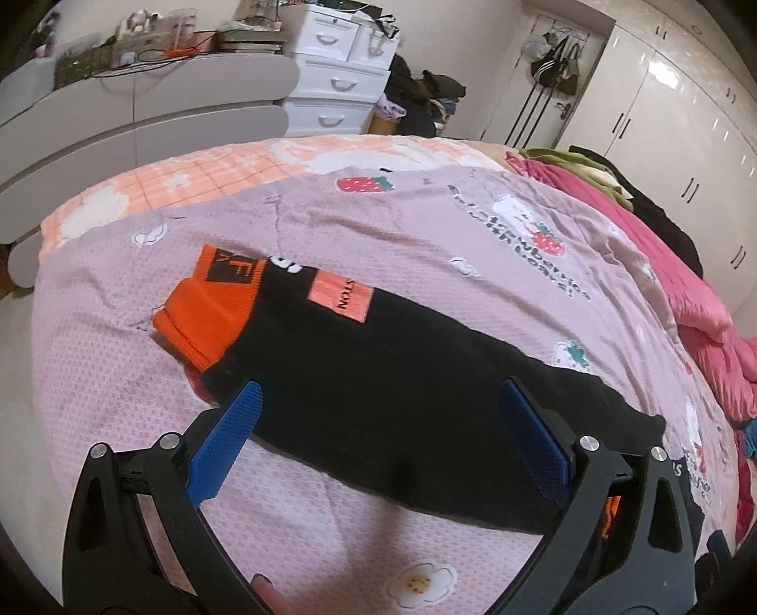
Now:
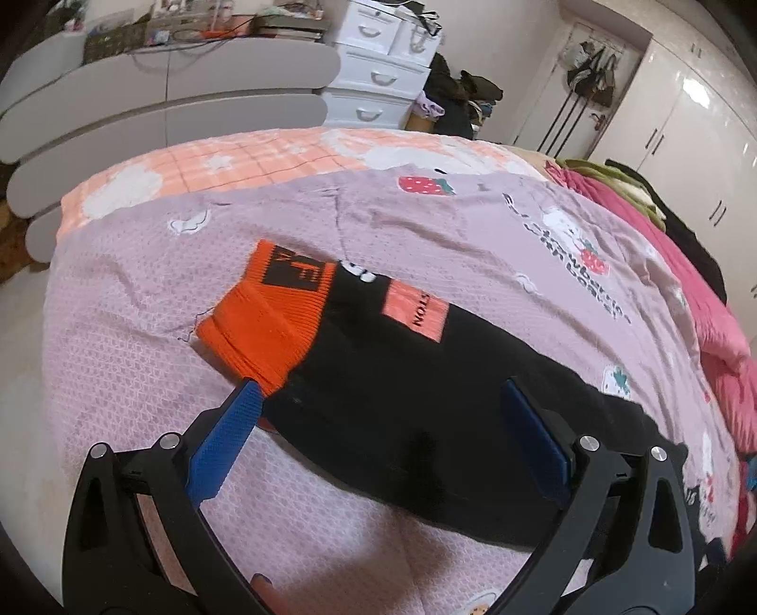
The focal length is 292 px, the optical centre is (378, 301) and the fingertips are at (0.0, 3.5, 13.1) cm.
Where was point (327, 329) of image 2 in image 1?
[258, 315]
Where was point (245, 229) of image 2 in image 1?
[195, 237]
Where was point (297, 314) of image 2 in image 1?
[233, 303]
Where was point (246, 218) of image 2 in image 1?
[196, 228]
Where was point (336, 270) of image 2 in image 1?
[266, 265]
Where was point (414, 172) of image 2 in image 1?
[355, 173]
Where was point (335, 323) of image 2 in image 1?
[266, 309]
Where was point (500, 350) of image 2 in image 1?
[428, 328]
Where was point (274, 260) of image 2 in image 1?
[216, 261]
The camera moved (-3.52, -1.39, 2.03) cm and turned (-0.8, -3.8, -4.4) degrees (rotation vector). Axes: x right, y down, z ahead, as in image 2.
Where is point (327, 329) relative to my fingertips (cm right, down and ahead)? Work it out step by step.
Same point in image 1: (258, 315)
Lens distortion: too large to triangulate
Estimated depth ≈ 15.1 cm
Right of the camera = (x − centre x) × depth / focal length = (327 − 378) × 15.1 / 292 = -2.6 cm
Down from the camera = (y − centre y) × depth / focal length = (329 − 301) × 15.1 / 292 = 1.4 cm
Offset = (right, down, depth) − fingertips = (-2.6, 1.4, 15.1) − (0.0, 3.5, 13.1) = (-2.6, -2.1, 2.0) cm
Between the fingers? no
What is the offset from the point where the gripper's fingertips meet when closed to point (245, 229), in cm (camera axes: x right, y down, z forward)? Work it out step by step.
Same point in image 1: (195, 237)
Lens distortion: too large to triangulate
Estimated depth ≈ 17.5 cm
Right of the camera ≈ -8.8 cm
Down from the camera ≈ -4.8 cm
Offset = (right, down, depth) − fingertips = (-8.8, -4.8, 17.5) − (0.0, 3.5, 13.1) = (-8.8, -8.3, 4.4) cm
Between the fingers? no
